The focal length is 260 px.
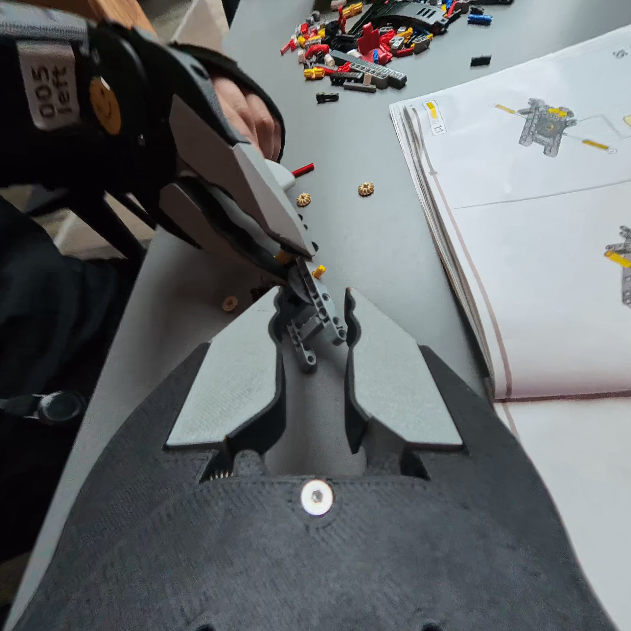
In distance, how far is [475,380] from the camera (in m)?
0.143

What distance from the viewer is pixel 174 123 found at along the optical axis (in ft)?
0.453

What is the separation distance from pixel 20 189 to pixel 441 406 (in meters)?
2.890

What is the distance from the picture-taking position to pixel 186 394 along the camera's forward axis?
75 mm

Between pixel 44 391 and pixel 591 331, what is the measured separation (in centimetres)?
40.0

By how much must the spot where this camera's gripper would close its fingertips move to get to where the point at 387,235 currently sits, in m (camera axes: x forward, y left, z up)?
(0.042, -0.054, 0.045)

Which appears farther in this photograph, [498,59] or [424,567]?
[498,59]

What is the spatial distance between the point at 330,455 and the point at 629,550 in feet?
0.401

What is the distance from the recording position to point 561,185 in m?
0.168

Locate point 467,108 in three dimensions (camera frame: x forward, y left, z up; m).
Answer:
(0.219, -0.126, 0.171)

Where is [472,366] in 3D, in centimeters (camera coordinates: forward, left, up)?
(14.6, -8.6, -2.8)

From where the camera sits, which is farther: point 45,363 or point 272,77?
point 272,77

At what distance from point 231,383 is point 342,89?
34.0 centimetres

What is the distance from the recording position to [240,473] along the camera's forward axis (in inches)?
2.22

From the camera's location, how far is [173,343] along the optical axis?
0.208 m

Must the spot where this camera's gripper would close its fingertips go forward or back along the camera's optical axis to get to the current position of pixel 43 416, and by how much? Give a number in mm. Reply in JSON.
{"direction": "forward", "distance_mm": 74}

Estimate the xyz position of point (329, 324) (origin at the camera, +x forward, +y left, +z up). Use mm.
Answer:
(143, -7, -5)

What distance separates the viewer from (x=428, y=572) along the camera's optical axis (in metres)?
0.041

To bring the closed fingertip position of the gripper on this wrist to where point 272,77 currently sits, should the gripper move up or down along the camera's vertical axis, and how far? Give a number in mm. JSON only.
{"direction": "up", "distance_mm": 292}

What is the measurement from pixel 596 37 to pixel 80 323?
0.529 m

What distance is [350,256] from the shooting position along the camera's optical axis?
0.197 meters

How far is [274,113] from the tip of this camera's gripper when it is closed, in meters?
0.151

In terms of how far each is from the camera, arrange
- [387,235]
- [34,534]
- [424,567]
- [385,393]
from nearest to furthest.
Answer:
[424,567] → [385,393] → [387,235] → [34,534]

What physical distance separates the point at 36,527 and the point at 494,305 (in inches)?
18.84

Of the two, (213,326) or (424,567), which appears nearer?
(424,567)

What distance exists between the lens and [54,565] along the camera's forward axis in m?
0.045

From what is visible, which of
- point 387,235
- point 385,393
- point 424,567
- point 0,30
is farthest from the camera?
point 387,235
